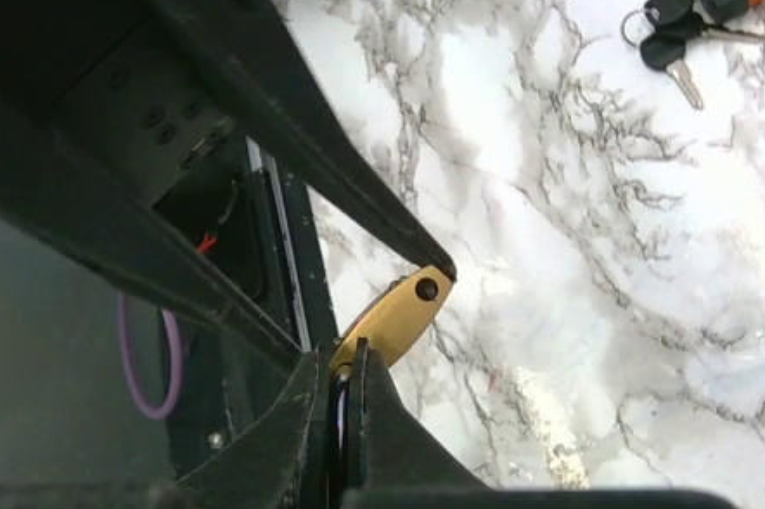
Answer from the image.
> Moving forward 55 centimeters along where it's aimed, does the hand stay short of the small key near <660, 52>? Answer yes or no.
No.
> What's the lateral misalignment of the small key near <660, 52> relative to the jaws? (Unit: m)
0.165 meters to the right.
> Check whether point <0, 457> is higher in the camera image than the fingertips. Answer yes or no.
No.
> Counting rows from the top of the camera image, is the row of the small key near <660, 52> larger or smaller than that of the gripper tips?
Smaller.
